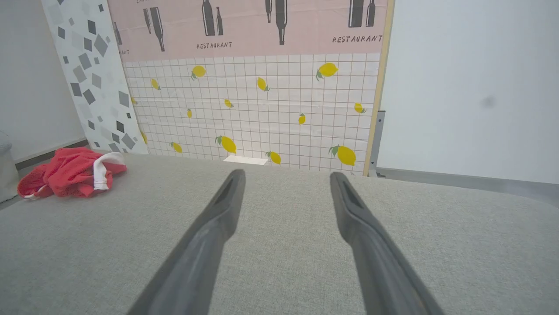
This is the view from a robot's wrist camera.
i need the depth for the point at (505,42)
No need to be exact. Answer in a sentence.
From where the picture was taken, the point at (505,42) is about 748 mm away.
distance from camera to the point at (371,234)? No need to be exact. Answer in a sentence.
Seen from the camera, the point at (371,234) lies at a depth of 72 mm.
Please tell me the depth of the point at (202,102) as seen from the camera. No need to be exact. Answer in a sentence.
Along the camera's viewing axis, the point at (202,102) is 1059 mm out.
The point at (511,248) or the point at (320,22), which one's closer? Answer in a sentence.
In this photo, of the point at (320,22) and the point at (511,248), the one closer to the camera is the point at (511,248).
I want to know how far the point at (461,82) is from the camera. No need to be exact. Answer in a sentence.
In camera coordinates, the point at (461,82) has a depth of 835 mm.
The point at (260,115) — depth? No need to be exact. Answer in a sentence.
Looking through the camera, the point at (260,115) is about 997 mm away.
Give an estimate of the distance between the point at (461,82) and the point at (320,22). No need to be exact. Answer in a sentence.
The point at (461,82) and the point at (320,22) are 604 mm apart.
